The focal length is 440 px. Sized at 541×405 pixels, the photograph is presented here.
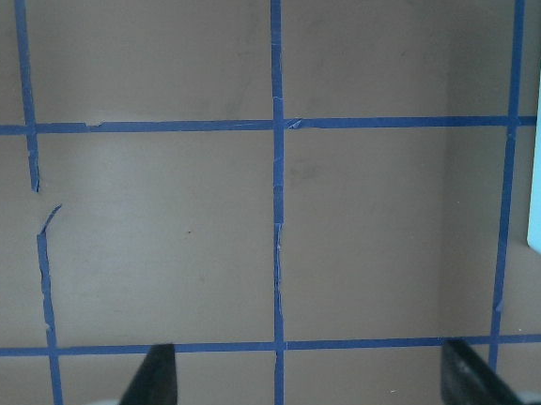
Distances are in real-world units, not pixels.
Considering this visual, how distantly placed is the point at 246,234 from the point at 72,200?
181mm

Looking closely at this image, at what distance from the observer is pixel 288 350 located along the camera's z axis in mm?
485

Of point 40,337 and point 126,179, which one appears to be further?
point 40,337

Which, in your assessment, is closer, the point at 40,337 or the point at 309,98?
the point at 309,98

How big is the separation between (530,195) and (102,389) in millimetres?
507

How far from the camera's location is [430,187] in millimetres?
451

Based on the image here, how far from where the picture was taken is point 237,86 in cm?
42.8

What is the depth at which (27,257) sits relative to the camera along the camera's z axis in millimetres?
459

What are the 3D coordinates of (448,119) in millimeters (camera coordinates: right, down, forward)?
(179, -84, 438)

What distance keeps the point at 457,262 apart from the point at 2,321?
0.493 metres

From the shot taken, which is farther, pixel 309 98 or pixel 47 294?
pixel 47 294

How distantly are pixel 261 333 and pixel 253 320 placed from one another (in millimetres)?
18

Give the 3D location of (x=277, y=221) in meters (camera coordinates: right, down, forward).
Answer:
(0.007, 0.020, 0.456)

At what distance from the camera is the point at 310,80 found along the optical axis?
428 mm

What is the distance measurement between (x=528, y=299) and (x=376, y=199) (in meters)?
0.206

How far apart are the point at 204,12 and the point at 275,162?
0.160m

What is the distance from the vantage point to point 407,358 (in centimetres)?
48.8

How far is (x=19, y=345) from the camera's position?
1.568 ft

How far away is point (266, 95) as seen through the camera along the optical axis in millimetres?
430

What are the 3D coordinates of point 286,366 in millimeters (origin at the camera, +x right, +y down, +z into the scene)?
(18, 182, 488)

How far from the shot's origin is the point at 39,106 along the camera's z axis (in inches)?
16.89
